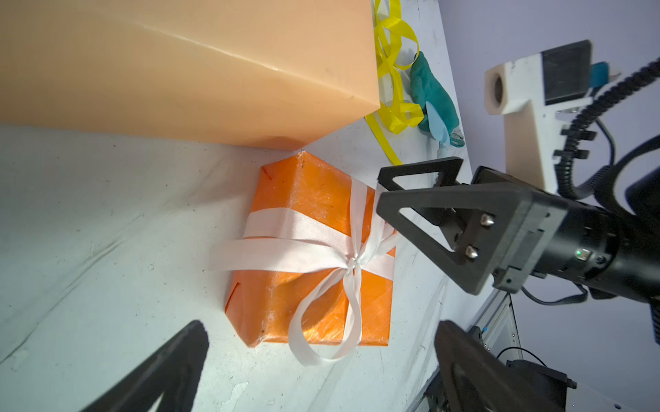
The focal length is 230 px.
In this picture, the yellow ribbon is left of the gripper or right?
right
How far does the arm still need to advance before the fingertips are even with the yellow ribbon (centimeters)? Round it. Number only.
35
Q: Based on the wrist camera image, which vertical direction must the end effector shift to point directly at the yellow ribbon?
up
